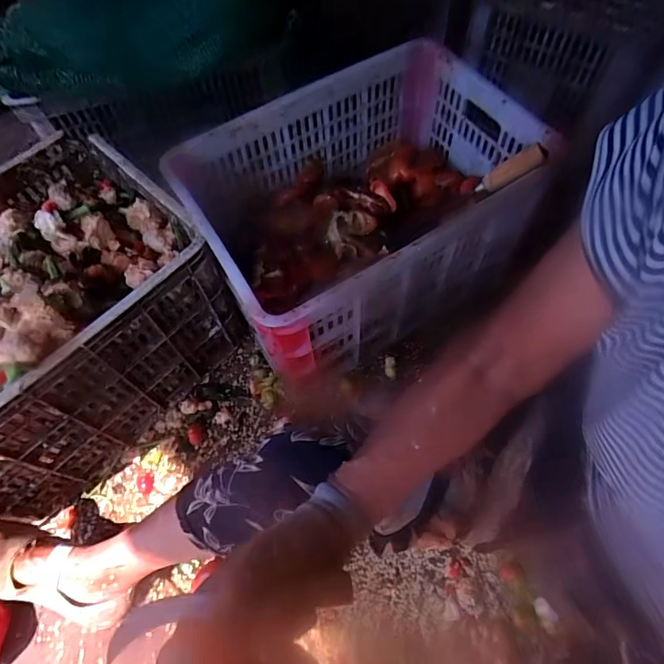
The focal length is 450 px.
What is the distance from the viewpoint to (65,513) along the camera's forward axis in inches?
28.81

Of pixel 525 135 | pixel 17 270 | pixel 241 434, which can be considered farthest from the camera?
pixel 241 434

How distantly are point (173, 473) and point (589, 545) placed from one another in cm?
61.2

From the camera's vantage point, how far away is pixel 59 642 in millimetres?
642

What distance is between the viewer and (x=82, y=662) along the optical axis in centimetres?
62.9

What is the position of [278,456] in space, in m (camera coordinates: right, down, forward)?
(-0.053, 0.123, 0.447)

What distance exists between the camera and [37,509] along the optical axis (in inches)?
28.24

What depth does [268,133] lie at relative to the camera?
0.74 m

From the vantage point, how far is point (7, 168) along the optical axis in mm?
711

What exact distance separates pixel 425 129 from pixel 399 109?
0.226ft

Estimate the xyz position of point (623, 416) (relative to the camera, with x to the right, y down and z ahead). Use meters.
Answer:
(0.194, 0.056, 0.299)

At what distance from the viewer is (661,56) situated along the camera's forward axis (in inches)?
32.39

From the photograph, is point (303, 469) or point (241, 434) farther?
point (241, 434)

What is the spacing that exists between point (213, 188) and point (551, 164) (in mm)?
529

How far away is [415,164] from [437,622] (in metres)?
0.76

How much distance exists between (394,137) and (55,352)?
738 millimetres

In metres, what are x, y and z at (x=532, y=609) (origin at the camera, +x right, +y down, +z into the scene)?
(0.282, 0.390, 0.632)

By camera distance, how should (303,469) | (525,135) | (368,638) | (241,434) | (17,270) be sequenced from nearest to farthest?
(303,469)
(17,270)
(368,638)
(525,135)
(241,434)

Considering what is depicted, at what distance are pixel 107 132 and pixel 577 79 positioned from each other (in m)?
0.92

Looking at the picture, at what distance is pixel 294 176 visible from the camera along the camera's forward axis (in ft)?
2.80

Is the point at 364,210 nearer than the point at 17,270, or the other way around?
the point at 17,270

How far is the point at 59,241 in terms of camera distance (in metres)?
0.62

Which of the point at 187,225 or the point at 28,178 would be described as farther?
the point at 28,178
